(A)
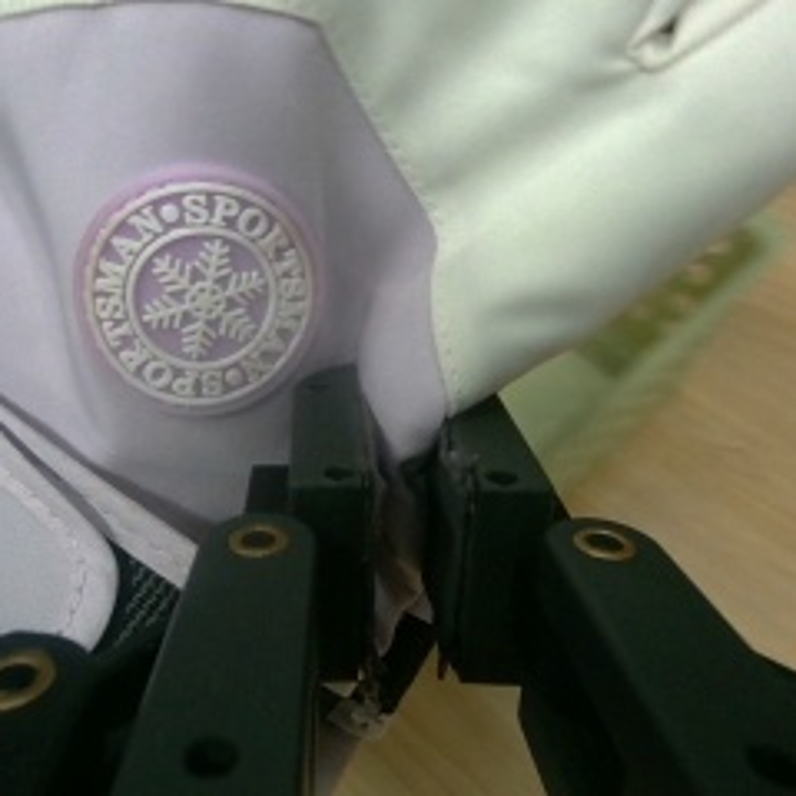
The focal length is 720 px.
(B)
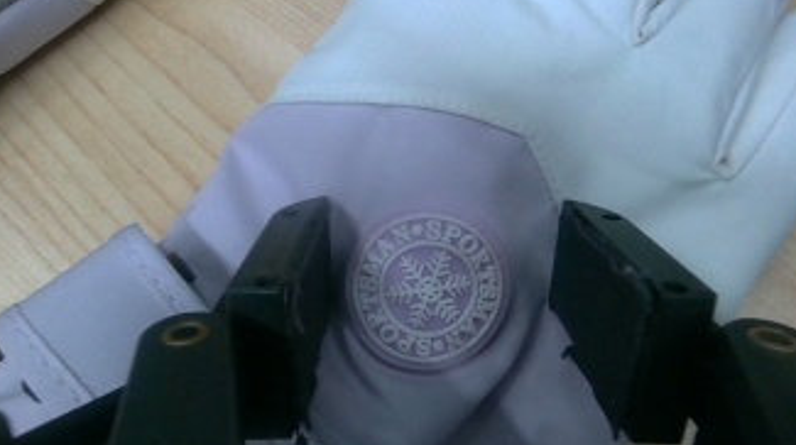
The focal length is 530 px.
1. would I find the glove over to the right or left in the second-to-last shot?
left
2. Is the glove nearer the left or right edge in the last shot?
right
